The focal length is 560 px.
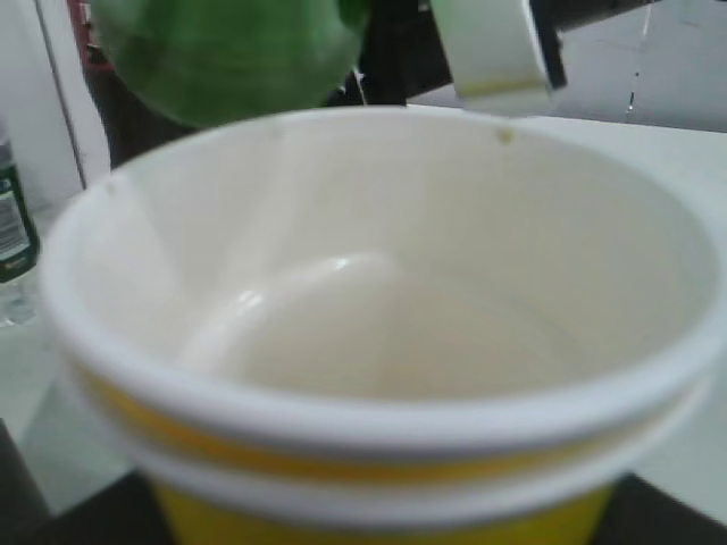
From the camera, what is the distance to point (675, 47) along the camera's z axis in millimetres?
556

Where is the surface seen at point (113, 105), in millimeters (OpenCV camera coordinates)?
(-146, -87, 329)

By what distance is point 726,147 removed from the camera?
19.83 inches

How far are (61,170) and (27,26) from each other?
0.343 ft

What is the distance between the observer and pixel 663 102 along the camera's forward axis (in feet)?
1.901

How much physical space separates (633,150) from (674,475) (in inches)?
14.63

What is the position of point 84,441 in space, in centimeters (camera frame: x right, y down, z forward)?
(-10.6, 7.1, 21.5)

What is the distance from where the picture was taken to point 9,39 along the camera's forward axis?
399mm

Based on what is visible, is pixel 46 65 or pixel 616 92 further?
pixel 616 92

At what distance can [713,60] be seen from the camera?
1.784 ft

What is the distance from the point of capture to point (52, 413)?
227 mm

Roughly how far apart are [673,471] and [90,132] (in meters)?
0.445

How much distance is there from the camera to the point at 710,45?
0.541 meters

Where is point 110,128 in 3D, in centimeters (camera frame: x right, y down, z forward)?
(-15.0, -7.4, 33.5)

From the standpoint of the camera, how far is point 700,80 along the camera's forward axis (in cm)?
55.6

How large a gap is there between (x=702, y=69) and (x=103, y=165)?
22.05 inches

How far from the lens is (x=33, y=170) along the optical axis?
413 mm

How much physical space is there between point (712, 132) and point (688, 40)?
0.093 meters

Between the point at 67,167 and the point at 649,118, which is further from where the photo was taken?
the point at 649,118

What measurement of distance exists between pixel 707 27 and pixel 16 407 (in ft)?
2.054
